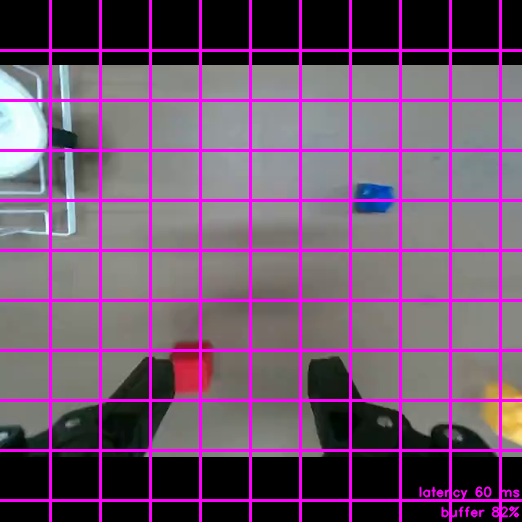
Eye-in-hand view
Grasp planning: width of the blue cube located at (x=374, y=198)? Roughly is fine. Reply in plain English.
The blue cube located at (x=374, y=198): about 3 centimetres.
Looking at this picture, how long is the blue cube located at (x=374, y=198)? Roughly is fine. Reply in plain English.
It's about 5 centimetres long.
